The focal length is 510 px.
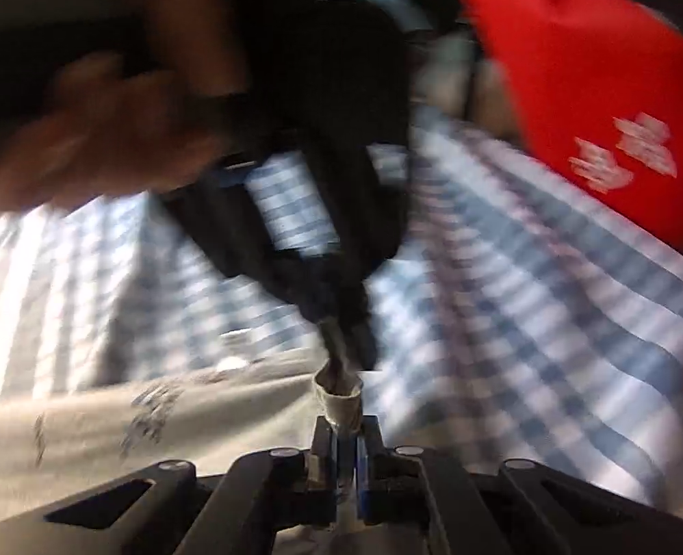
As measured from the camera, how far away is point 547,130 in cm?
39.6

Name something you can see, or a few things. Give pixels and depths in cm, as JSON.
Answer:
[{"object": "red fabric", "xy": [682, 107], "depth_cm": 25.4}, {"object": "pants", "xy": [79, 436], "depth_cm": 26.3}]

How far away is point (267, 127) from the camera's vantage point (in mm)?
131

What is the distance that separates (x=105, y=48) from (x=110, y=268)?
0.411m

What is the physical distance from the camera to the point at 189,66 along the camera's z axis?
0.096 metres

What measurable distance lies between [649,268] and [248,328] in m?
0.290

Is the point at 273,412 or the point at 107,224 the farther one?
the point at 107,224

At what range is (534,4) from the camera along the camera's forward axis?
31.7cm

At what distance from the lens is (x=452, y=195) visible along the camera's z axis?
1.480 feet

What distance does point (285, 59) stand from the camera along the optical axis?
0.117 metres

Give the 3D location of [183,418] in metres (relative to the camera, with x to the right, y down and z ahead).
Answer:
(-0.093, 0.081, 0.279)

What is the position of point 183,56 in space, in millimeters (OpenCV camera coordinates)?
(-32, -46, 94)

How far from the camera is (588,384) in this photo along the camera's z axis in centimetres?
26.3

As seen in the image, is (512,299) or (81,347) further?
(81,347)

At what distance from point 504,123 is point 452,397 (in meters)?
0.542

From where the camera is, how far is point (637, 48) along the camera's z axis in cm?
25.9

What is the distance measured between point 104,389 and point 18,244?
35.9 centimetres

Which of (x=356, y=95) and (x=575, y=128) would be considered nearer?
(x=356, y=95)
